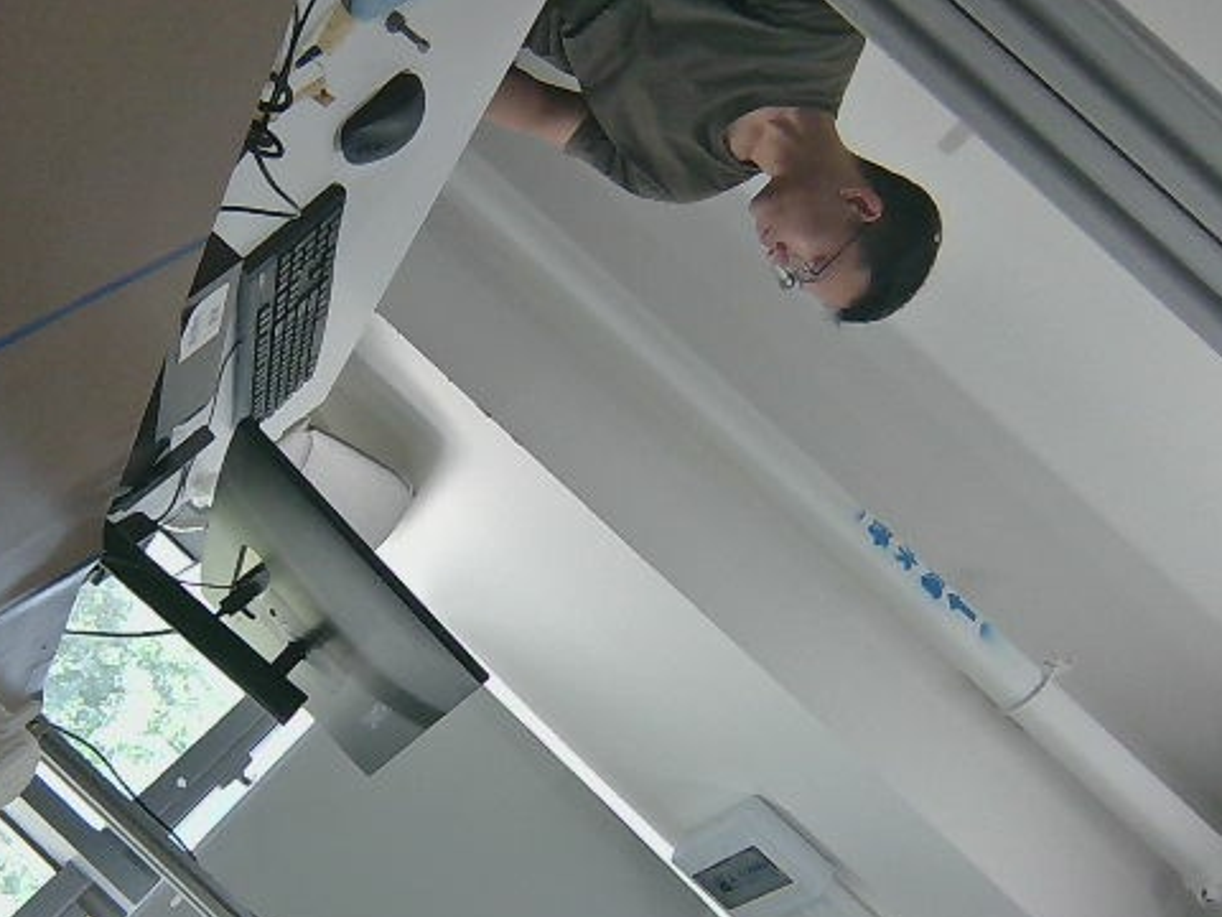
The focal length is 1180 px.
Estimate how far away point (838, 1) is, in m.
0.476
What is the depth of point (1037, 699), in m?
2.446
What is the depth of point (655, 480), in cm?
248.3
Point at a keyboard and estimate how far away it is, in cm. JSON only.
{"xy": [286, 281], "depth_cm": 124.0}
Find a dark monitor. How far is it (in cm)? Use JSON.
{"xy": [314, 599], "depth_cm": 115.1}
